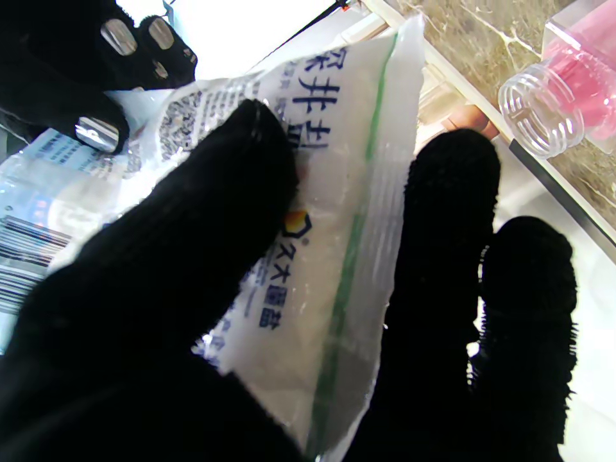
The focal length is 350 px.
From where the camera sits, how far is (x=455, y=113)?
0.720 metres

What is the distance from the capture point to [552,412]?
0.082 metres

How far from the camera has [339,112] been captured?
8.5 centimetres

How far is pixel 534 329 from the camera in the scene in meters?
0.084

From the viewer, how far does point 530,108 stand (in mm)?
172

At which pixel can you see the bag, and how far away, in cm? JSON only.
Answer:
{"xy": [307, 212], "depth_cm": 8.2}

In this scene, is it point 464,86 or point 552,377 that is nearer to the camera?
point 552,377

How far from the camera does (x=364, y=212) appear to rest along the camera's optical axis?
0.083 m

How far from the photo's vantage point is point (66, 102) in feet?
0.501

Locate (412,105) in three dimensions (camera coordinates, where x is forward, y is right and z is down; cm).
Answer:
(8.6, 2.6, -3.1)

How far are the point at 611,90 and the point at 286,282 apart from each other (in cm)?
17.2

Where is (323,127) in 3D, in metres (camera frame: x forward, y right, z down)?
(0.085, 0.004, -0.025)

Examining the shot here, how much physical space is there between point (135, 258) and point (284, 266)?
0.033 metres

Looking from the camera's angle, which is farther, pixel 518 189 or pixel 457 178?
pixel 518 189

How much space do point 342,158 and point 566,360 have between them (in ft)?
0.242

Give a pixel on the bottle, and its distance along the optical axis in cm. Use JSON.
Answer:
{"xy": [607, 83], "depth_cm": 15.2}

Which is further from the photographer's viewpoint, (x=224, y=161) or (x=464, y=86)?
(x=464, y=86)

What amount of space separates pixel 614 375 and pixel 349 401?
1.901 ft

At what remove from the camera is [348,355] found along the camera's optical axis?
0.080 meters
